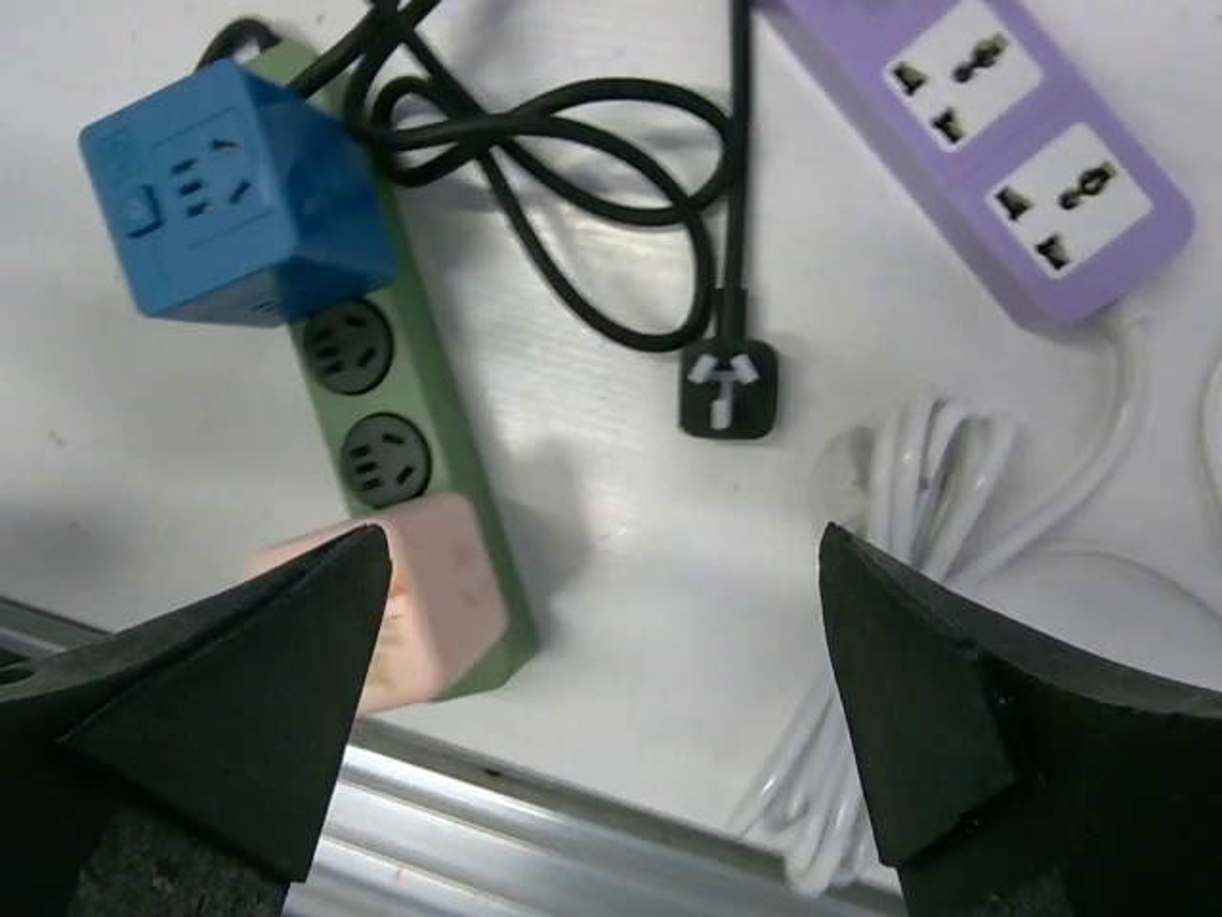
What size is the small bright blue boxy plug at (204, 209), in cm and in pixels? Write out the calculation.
True size ≈ 8.3 cm
Opposite edges: (115, 242), (361, 153)
Size in the image = √((361 - 115)² + (242 - 153)²) = 262 px
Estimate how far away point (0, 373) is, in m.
0.35
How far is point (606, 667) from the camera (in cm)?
30.2
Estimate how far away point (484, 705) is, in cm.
31.6
